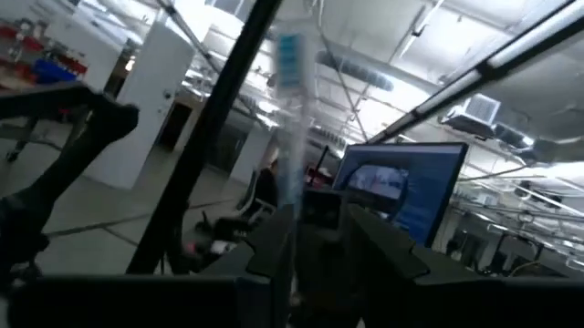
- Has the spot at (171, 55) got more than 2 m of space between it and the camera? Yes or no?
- Yes.
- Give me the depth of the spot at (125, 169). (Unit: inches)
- 159.3 in.
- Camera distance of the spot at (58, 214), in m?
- 2.697 m.
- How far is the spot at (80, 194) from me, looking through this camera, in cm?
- 334.3 cm.
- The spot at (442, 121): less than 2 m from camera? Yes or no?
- No.
